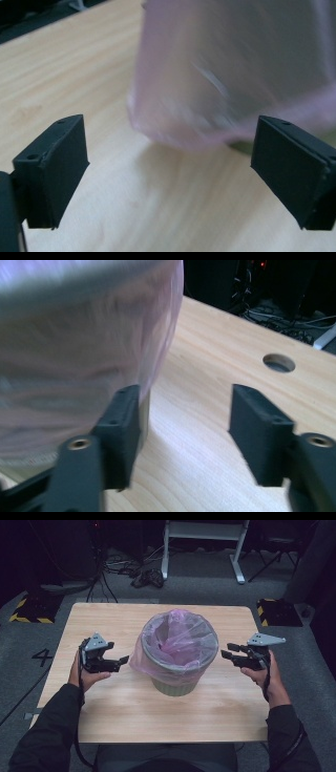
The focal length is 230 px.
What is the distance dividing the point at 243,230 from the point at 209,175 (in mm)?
52

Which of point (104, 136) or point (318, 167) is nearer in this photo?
point (318, 167)

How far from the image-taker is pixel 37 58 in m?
0.327

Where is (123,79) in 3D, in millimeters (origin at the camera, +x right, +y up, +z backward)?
(-59, 62, -298)

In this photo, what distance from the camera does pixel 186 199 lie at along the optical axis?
0.197 meters

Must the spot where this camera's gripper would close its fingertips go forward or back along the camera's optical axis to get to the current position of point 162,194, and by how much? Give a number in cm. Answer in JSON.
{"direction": "forward", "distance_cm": 8.5}

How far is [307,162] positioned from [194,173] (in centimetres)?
14.2

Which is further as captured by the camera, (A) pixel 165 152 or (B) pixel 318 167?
(A) pixel 165 152

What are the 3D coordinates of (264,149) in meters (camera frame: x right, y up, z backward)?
(0.040, -0.010, -0.096)

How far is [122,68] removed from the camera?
0.312m

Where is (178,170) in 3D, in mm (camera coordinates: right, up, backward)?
(10, -42, -214)

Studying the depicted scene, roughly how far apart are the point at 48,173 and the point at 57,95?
0.783 feet

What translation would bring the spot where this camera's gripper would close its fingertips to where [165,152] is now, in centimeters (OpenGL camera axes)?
(-0.4, -1.9, -11.1)

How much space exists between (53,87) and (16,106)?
0.050m

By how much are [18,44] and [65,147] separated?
0.374 meters

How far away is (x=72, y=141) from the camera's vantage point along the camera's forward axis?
0.275 feet

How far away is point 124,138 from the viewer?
0.235 metres

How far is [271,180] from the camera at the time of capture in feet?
0.308

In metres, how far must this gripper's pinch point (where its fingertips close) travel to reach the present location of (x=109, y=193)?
0.111

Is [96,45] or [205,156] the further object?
[96,45]

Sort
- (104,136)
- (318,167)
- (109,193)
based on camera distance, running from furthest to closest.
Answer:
1. (104,136)
2. (109,193)
3. (318,167)

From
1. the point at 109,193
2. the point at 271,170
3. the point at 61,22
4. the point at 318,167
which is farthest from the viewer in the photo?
the point at 61,22

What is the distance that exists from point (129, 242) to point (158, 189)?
48 millimetres

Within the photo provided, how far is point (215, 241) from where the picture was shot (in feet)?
0.582

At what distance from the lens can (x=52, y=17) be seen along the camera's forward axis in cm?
181.0

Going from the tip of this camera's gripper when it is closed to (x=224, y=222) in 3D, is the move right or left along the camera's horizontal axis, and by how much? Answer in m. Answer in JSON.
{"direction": "right", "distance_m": 0.044}

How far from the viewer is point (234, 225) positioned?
0.609 feet
